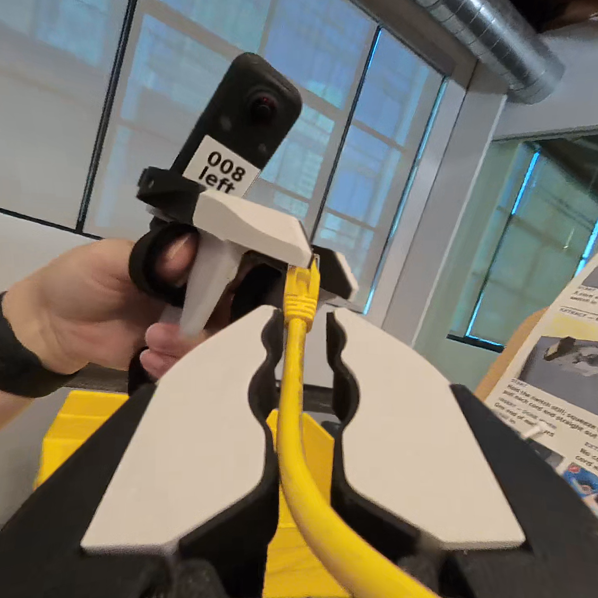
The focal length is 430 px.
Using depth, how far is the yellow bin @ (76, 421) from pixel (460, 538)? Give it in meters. Approximately 0.445 m
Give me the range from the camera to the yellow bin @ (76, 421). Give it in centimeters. Approximately 42.2 cm
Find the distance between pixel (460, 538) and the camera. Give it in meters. Approximately 0.061 m
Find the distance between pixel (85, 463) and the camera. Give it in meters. Approximately 0.075 m
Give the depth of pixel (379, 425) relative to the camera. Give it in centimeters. Approximately 8.2 cm
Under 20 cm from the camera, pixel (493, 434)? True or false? True
